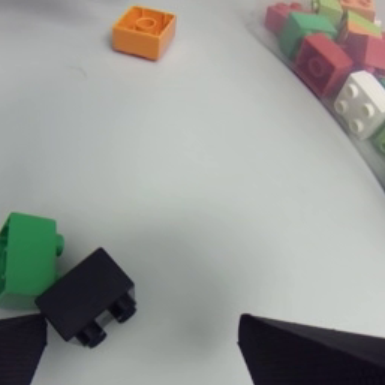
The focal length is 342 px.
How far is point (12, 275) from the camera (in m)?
0.114
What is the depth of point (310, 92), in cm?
19.8
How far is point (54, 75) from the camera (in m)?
0.196
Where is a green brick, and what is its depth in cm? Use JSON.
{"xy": [24, 258], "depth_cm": 11.8}
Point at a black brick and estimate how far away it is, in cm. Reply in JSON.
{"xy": [86, 298], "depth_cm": 11.5}
